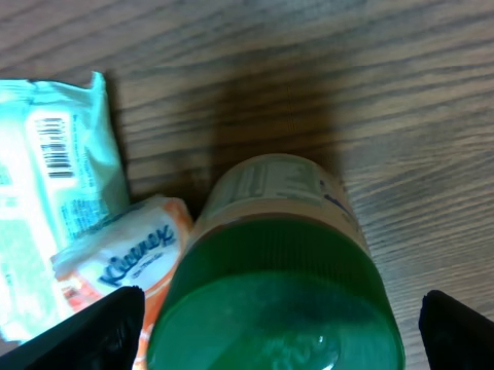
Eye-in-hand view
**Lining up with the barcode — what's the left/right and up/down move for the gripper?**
left 0.088 m, up 0.039 m

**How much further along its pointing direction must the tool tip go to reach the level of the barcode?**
0.050 m

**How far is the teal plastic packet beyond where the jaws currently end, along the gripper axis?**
0.048 m

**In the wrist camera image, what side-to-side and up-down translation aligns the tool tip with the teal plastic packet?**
left 0.096 m, up 0.018 m

